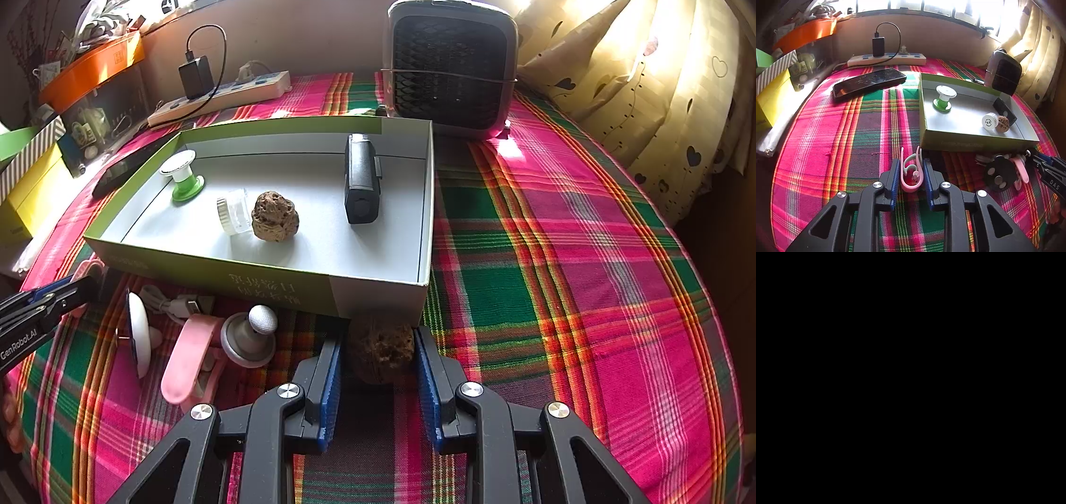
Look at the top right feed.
- If I'm looking through this camera, how far away is the black phone @ (869,81)?
- 22.3 centimeters.
- What's the as-the-crow-flies distance from pixel (980,136) to the black phone @ (869,81)?
- 22.3 centimeters.
- Estimate the distance from the camera to the pink clip @ (911,172).
- 11.8 centimeters.
- How big is the depth gap between the white power strip @ (907,60) and pixel (1005,135)?
- 15.7 centimeters.
- So how far away from us is the black charger @ (878,46) in this picture?
- 29.5 centimeters.
- Distance of pixel (910,56) from the lens?
- 32.7 centimeters.
